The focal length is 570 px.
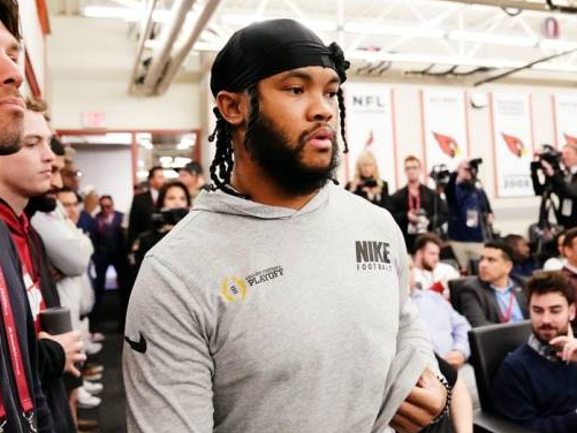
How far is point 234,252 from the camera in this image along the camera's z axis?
34.7 inches

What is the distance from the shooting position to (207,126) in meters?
8.07

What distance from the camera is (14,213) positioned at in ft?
5.90

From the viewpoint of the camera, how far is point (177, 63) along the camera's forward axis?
259 inches

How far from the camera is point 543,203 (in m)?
6.16

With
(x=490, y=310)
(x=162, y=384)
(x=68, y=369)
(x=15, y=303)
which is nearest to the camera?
(x=162, y=384)

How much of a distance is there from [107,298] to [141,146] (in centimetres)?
228

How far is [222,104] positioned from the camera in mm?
984

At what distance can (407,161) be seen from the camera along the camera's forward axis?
540cm

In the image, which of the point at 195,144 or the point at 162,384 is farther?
the point at 195,144

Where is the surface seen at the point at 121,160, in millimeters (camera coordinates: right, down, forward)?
(-2891, -971, 10027)

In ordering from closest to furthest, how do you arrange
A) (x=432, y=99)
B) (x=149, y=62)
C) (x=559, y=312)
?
(x=559, y=312) → (x=149, y=62) → (x=432, y=99)

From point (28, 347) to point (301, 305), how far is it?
0.56 metres

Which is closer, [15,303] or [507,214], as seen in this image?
[15,303]

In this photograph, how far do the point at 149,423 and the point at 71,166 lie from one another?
308 centimetres

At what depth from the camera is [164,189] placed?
11.3 ft

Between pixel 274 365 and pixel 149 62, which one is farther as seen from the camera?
pixel 149 62

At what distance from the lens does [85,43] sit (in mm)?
8090

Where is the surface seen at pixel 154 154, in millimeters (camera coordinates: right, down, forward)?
(-2020, -936, 8739)

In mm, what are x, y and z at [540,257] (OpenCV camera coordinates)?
(2751, 445, 6118)

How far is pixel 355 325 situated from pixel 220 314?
21 centimetres

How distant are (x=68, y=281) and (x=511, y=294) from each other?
8.36 ft

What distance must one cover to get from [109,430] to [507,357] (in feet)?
7.18
